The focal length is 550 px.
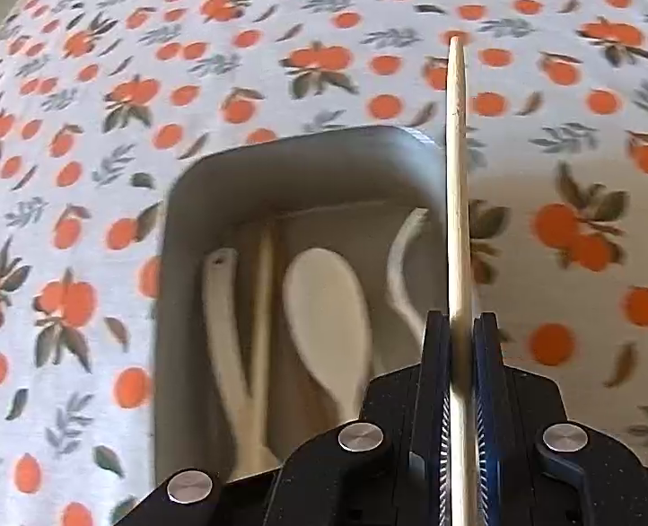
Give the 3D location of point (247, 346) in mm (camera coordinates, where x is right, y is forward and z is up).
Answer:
(-34, 240, -37)

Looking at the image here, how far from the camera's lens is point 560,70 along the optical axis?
30.9 cm

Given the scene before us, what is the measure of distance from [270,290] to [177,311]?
4.9 cm

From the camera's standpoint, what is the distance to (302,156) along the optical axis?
25.2 cm

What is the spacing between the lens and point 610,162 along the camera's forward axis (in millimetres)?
266

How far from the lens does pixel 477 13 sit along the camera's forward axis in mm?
351

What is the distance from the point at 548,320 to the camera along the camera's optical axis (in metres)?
0.232

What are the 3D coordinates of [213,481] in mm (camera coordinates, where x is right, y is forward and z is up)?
(-18, 77, -32)

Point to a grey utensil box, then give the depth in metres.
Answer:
[293,156], 0.252 metres

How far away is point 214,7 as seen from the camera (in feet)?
1.360

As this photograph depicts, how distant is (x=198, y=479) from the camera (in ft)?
0.253

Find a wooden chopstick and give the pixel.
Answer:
(458,166)

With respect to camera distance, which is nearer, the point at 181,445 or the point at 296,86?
the point at 181,445

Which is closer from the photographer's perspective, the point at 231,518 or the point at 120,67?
the point at 231,518

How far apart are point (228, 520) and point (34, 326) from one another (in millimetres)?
262

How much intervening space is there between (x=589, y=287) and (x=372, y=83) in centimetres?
18.3

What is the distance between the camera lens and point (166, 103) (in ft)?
1.180

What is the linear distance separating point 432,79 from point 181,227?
18.1 centimetres

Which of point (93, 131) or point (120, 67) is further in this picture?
point (120, 67)
